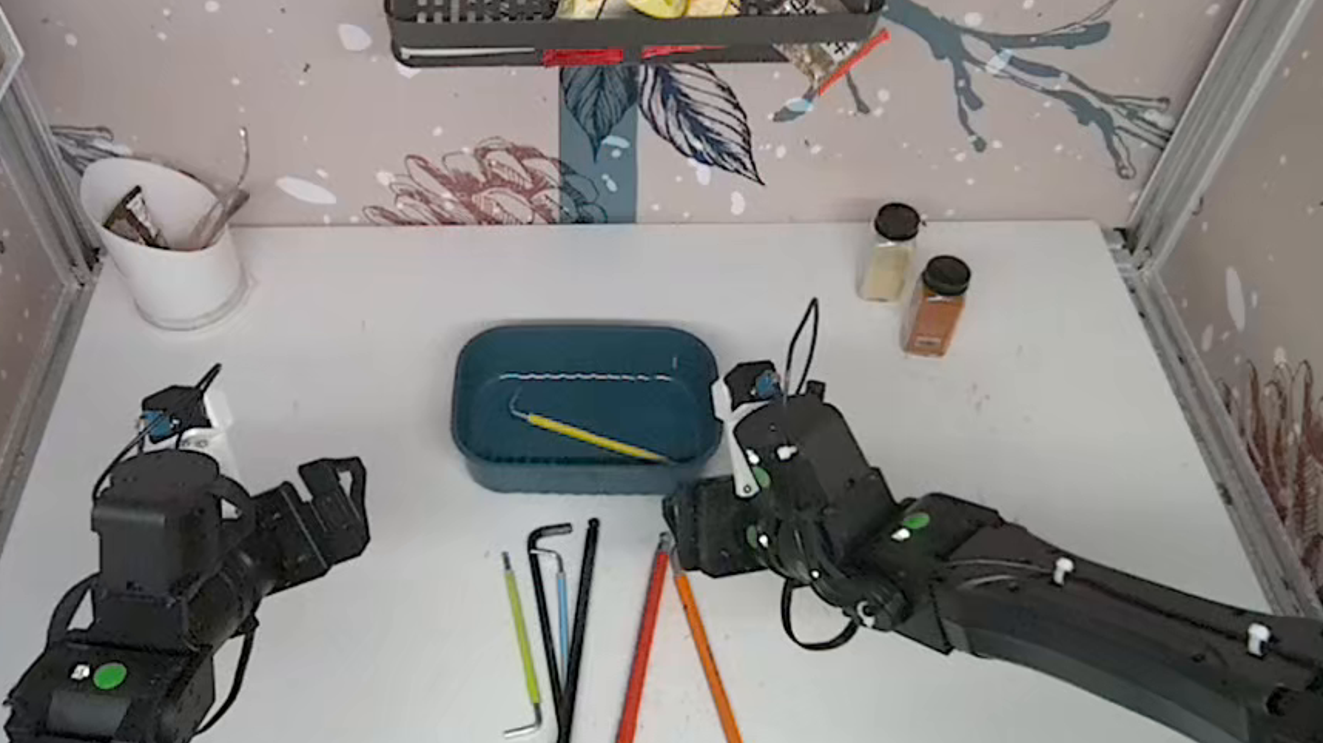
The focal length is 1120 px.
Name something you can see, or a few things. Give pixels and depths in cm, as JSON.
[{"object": "long black hex key", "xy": [592, 529], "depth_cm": 100.5}, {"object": "yellow sleeved hex key", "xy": [511, 393], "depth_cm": 109.2}, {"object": "white utensil holder cup", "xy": [181, 267], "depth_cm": 112.2}, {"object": "teal plastic storage box", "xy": [626, 409], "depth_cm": 109.1}, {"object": "brown spice jar", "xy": [932, 330], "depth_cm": 110.1}, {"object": "green sleeved hex key", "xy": [520, 629], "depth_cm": 94.6}]
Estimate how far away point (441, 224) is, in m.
1.27
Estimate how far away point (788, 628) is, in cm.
76.4
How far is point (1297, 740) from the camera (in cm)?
44.3
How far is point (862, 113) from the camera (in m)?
1.18
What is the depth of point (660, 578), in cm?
97.4
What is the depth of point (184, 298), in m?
1.14
